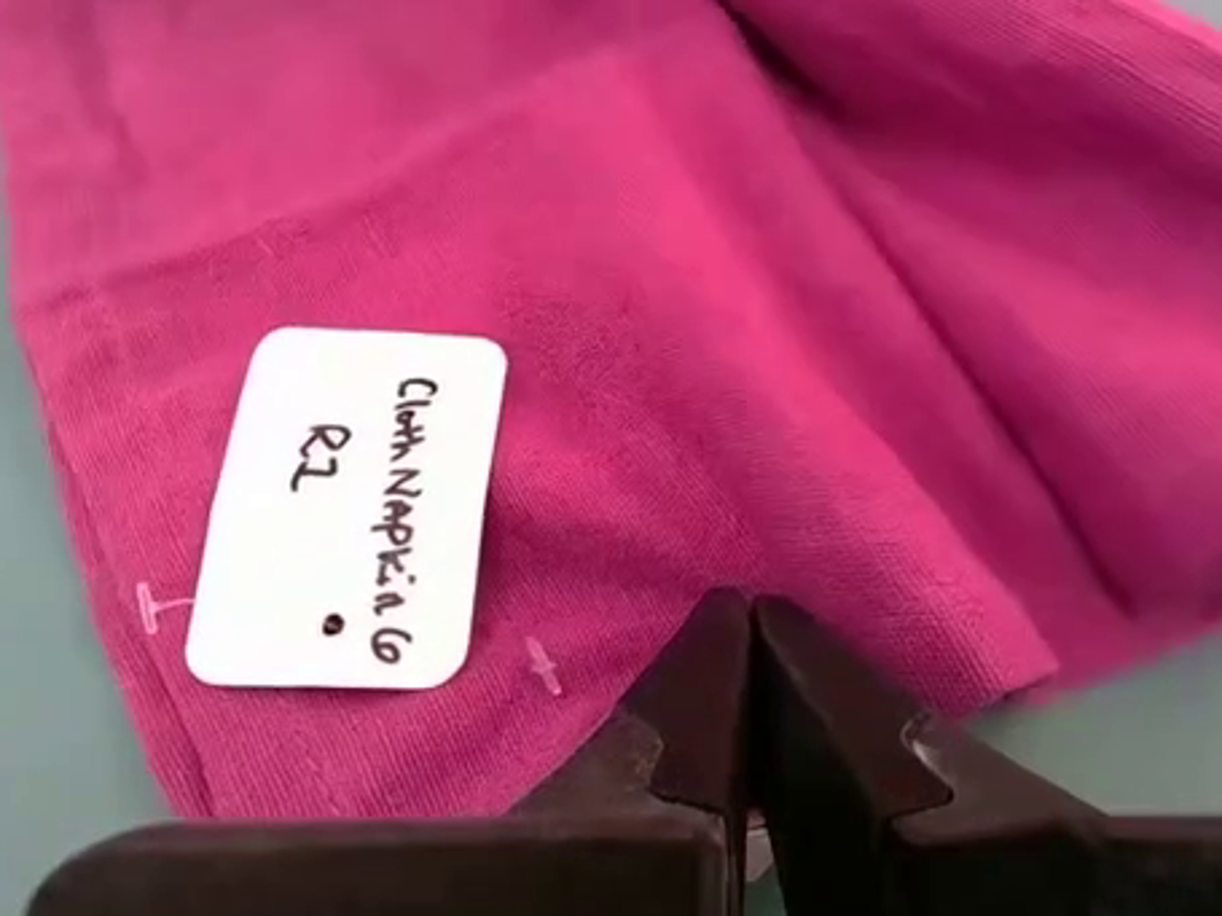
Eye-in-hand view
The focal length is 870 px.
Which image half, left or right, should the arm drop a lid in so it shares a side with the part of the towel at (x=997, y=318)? right
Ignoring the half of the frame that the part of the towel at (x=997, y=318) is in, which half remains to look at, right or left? left
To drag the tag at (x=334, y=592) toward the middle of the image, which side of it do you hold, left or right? right
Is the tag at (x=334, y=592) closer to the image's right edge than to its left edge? no
